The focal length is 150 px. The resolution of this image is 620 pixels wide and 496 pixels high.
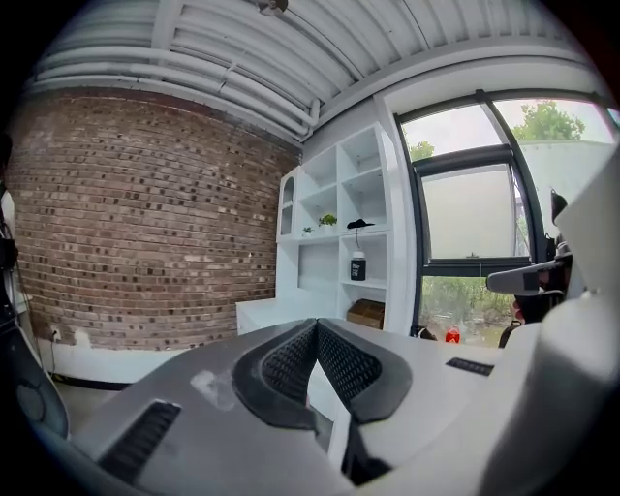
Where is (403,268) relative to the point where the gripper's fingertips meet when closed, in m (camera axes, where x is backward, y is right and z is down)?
(-0.563, 0.453, 0.055)

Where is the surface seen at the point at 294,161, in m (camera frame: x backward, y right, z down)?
(-1.586, -0.211, -1.024)

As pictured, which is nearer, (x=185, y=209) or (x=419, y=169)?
(x=185, y=209)

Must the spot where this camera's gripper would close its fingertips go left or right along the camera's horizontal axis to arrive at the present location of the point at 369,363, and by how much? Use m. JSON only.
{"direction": "right", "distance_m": 0.020}

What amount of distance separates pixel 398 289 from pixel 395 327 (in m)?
0.195

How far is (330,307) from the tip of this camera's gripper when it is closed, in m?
1.109

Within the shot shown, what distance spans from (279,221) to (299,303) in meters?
0.728

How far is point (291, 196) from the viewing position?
120.6 centimetres

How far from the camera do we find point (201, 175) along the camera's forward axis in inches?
36.62

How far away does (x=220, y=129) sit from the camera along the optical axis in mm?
989

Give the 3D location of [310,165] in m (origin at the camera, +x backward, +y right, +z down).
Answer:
(-1.072, -0.018, -0.654)

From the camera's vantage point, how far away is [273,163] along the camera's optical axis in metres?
1.393

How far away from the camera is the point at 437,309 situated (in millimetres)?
844

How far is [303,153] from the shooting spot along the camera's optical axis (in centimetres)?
165.3

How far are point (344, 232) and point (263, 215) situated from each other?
2.855ft

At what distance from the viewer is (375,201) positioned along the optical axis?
88.6cm

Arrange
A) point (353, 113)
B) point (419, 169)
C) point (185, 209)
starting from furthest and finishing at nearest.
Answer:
point (353, 113), point (419, 169), point (185, 209)

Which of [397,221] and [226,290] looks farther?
[226,290]

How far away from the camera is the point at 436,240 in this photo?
922 mm

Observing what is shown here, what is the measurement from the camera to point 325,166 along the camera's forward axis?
1.066m

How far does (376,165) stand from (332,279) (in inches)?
35.91

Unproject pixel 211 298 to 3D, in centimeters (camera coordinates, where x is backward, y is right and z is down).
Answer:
(-98.4, -79.3, 40.4)

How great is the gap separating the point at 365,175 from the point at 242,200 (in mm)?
1014

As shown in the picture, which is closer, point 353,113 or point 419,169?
point 419,169

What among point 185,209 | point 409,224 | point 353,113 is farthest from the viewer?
point 353,113

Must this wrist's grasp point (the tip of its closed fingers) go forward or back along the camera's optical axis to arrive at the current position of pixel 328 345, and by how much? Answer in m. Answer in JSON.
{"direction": "back", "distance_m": 0.021}

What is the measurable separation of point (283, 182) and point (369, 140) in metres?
0.823
